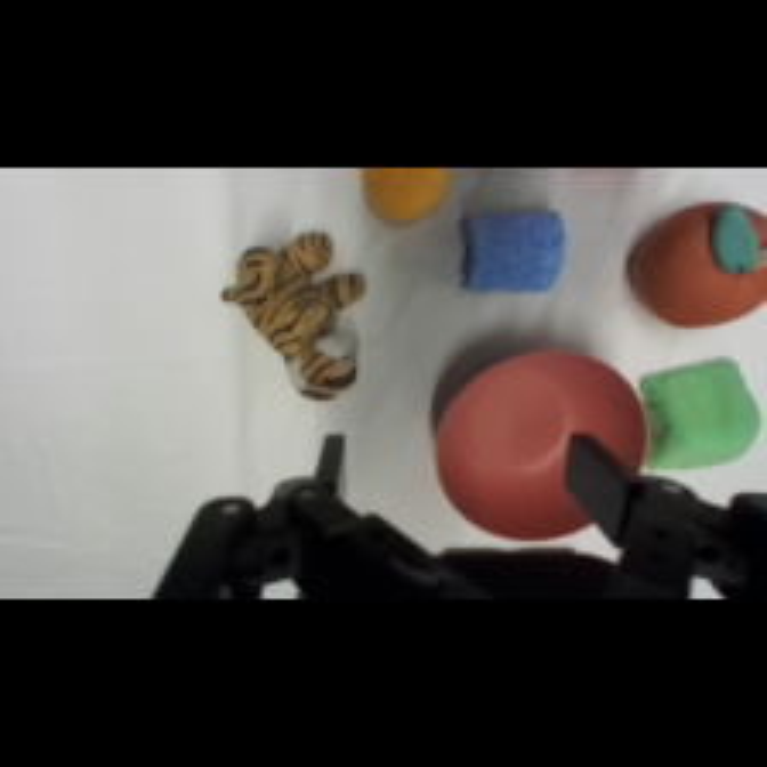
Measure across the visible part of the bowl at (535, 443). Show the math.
Actual span ≈ 17.7 cm
Edge pixels: (471, 517), (605, 366)
Span in the image = √((605 - 471)² + (517 - 366)²) = 202 px
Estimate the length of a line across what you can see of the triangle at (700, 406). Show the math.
Actual span ≈ 8.9 cm
Edge pixels: (696, 365), (706, 464)
Span in the image = √((706 - 696)² + (464 - 365)²) = 100 px
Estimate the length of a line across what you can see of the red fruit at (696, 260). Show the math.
Actual span ≈ 8.8 cm
Edge pixels: (696, 207), (696, 327)
Span in the image = 327 - 207 = 120 px
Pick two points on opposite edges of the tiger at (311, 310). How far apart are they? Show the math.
Actual span ≈ 11.2 cm
Edge pixels: (261, 248), (354, 363)
Span in the image = √((354 - 261)² + (363 - 248)²) = 148 px
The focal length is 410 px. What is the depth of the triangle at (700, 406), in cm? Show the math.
Depth = focal length × actual span / span in the image = 410 × 8.9 / 100 = 36.5 cm
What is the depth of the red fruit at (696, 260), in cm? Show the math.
Depth = focal length × actual span / span in the image = 410 × 8.8 / 120 = 30.1 cm
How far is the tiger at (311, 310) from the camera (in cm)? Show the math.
Depth = focal length × actual span / span in the image = 410 × 11.2 / 148 = 31.0 cm
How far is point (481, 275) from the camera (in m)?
0.323
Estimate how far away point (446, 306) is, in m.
0.374
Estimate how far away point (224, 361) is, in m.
0.393
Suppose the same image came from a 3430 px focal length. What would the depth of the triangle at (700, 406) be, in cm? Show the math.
Depth = focal length × actual span / span in the image = 3430 × 8.9 / 100 = 305.3 cm
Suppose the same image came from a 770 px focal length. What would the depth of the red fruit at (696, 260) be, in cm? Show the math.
Depth = focal length × actual span / span in the image = 770 × 8.8 / 120 = 56.5 cm
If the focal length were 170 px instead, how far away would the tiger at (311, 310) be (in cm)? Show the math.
Depth = focal length × actual span / span in the image = 170 × 11.2 / 148 = 12.9 cm
